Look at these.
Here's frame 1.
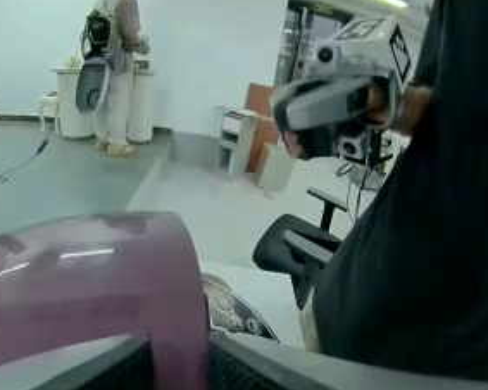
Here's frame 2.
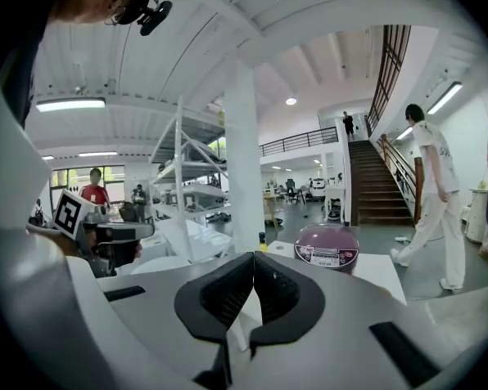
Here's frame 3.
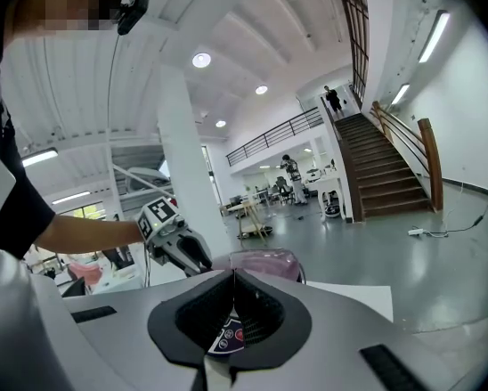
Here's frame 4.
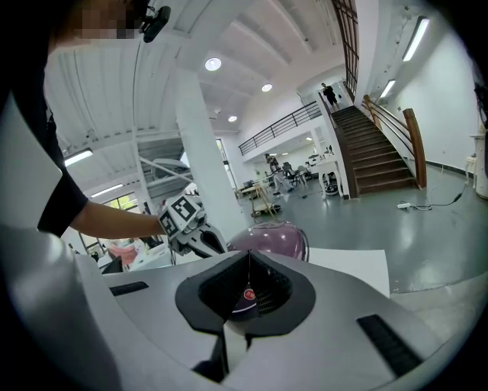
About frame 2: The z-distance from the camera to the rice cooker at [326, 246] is 1ft.
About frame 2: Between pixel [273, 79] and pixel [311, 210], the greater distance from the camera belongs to pixel [273, 79].
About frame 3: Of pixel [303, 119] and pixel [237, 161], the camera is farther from pixel [237, 161].
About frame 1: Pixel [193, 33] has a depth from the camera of 8ft.
